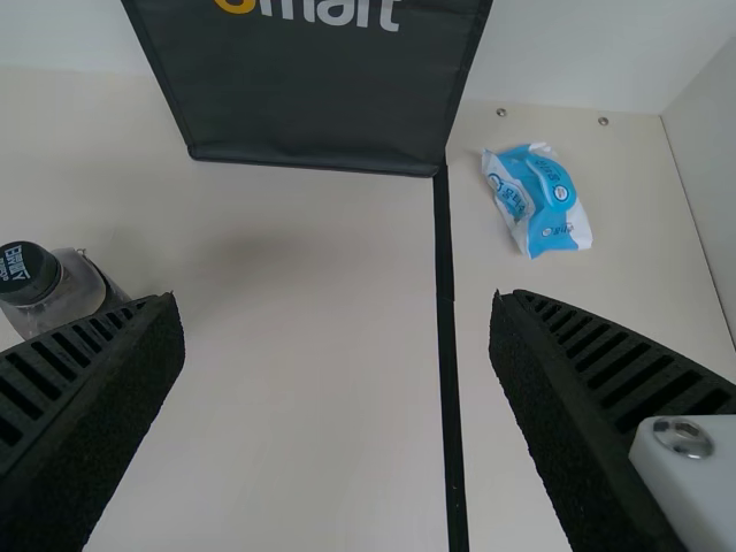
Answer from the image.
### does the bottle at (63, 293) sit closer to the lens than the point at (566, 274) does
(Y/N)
Y

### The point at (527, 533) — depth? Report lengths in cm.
~38.4 centimetres

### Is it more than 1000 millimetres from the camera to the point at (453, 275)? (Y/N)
N

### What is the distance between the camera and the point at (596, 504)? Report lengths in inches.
~2.5 inches

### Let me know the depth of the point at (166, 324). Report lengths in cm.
~10.7 centimetres

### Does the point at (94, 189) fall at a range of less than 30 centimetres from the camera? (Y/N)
N

